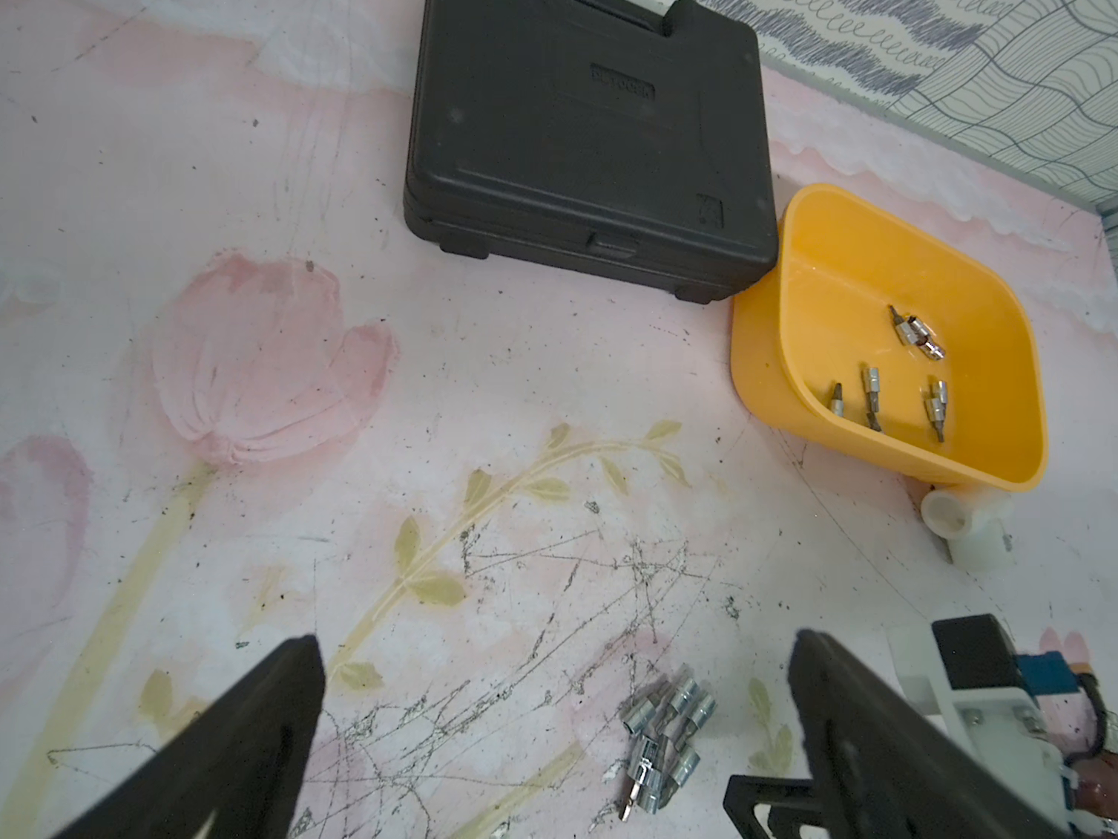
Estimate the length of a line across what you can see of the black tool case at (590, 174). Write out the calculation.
Actual size ≈ 17.2 cm
Endpoints: (571, 269), (625, 2)
Size in pixels = sqrt((625 - 571)^2 + (269 - 2)^2) = 272 px
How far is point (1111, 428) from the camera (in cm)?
51.4
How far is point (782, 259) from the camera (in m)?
0.311
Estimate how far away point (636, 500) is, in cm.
30.9
